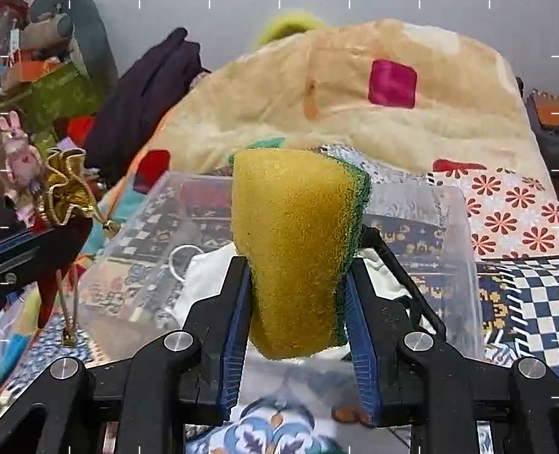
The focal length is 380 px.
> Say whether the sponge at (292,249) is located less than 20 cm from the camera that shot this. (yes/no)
yes
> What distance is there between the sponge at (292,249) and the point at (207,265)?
20.0 cm
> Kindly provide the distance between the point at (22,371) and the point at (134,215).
18.8 cm
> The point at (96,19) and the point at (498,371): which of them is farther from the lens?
the point at (96,19)
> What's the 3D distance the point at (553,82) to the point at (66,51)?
217.1 cm
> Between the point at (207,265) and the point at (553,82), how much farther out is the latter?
90.6 cm
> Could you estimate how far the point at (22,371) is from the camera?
26.9 cm
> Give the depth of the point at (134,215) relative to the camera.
29.2 cm
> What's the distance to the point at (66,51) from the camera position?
141.3 cm
